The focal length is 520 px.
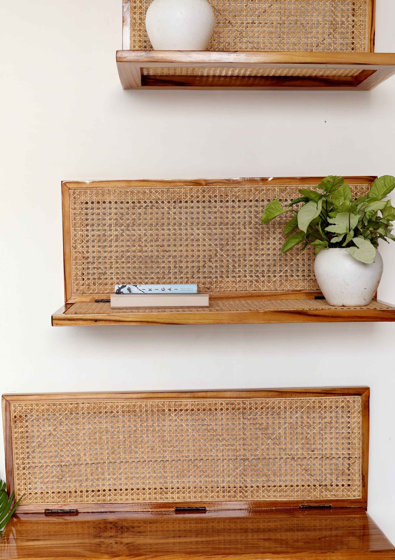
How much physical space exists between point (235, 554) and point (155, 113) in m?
1.07

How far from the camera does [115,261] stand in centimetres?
132

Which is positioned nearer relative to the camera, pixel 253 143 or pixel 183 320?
pixel 183 320

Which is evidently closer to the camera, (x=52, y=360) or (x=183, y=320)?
(x=183, y=320)

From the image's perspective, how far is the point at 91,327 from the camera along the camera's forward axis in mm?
1351

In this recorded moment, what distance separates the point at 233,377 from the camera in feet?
4.50

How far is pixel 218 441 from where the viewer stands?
136 centimetres

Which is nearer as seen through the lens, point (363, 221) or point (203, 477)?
point (363, 221)

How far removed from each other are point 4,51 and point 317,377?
3.83 ft

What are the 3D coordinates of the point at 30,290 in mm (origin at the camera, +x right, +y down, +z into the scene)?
(-433, 27, 1337)

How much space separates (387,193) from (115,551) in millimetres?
1019

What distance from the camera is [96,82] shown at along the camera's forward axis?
1302mm

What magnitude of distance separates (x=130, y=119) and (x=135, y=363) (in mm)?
633

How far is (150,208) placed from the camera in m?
1.31

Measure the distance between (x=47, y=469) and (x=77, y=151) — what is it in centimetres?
83

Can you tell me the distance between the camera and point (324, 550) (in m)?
1.19

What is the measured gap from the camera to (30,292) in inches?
52.6

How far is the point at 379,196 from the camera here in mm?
1164

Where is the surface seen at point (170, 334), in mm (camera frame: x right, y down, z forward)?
(-70, 143, 1357)

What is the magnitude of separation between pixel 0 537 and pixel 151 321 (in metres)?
0.68

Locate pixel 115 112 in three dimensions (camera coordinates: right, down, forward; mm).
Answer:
(-210, -431, 1310)
